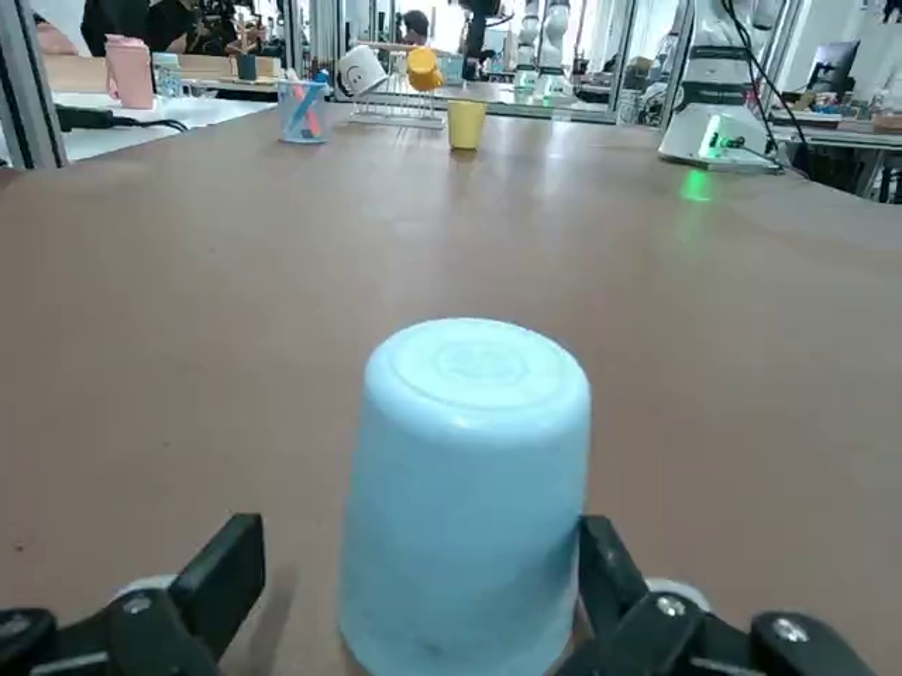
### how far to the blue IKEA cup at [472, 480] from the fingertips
2.0 inches

